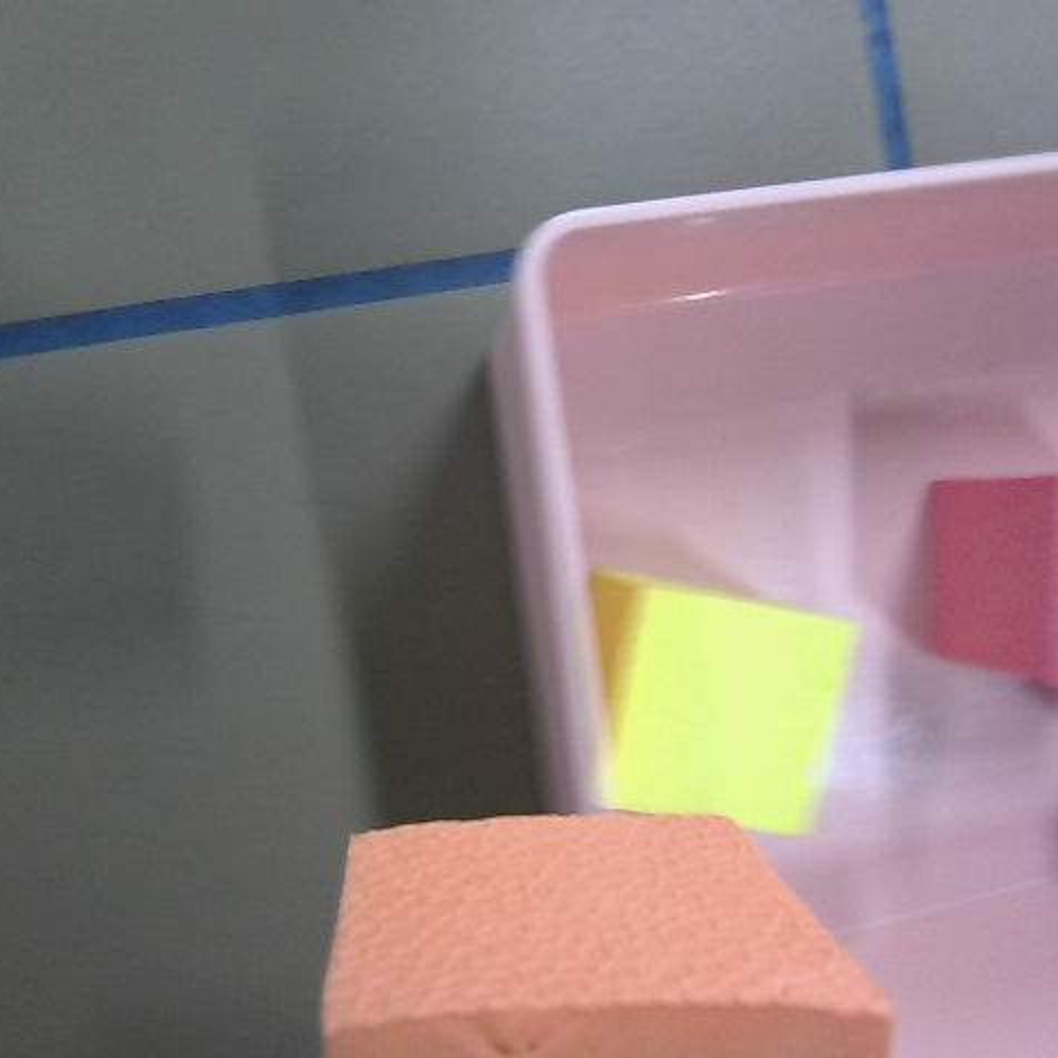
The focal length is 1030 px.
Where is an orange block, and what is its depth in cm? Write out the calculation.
Position in the image: (607, 937)
Edge pixels: (336, 935), (829, 935)
Size in the image = 829 - 336 = 493 px
Actual size ≈ 5.4 cm
Depth = focal length × actual size / size in the image = 1030 × 5.4 / 493 = 11.3 cm
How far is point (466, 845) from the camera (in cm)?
13.3
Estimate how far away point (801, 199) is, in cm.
26.0
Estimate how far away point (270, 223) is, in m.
0.317
